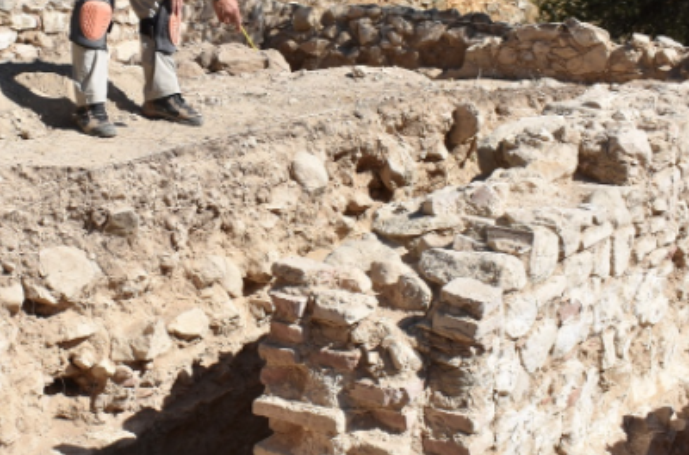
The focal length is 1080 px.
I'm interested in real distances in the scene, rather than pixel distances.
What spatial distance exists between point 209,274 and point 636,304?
1.86m

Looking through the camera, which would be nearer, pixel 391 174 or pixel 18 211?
pixel 18 211

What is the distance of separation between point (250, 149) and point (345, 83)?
1.65m

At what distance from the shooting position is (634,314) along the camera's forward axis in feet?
16.0

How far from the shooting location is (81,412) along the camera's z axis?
4.43m

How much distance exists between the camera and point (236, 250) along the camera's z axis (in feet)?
17.3

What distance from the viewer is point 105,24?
16.7ft

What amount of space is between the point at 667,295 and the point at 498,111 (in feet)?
6.42

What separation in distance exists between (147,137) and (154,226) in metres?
0.60

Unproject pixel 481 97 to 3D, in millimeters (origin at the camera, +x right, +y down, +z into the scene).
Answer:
(825, -809, 6900)

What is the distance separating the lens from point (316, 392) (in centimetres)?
353

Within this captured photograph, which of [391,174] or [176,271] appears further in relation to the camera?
[391,174]

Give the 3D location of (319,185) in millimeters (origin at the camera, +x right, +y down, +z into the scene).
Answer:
(-137, -221, 5695)

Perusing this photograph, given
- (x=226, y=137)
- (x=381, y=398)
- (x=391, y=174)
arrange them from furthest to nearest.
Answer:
(x=391, y=174), (x=226, y=137), (x=381, y=398)

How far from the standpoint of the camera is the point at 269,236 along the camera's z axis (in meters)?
5.46

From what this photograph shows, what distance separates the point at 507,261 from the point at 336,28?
624 cm

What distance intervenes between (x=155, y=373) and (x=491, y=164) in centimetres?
175

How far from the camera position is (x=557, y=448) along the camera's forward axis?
428 cm

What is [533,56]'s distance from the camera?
29.1 ft

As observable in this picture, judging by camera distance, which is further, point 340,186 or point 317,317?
point 340,186

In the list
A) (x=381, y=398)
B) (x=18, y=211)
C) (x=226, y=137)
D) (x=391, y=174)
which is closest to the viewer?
(x=381, y=398)

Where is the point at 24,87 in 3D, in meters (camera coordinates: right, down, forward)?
(-1.74, -0.77, 5.71)

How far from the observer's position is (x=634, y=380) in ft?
16.4
